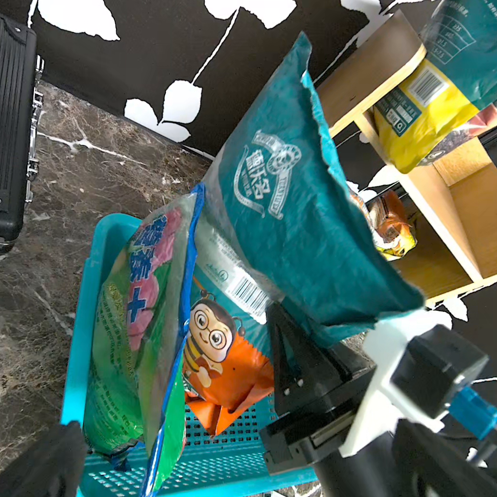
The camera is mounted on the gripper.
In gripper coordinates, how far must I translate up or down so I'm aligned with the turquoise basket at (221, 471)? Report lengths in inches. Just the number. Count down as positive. 10.1
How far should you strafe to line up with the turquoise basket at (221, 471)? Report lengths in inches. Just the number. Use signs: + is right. -0.8
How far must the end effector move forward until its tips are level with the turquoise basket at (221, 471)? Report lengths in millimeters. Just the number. 145
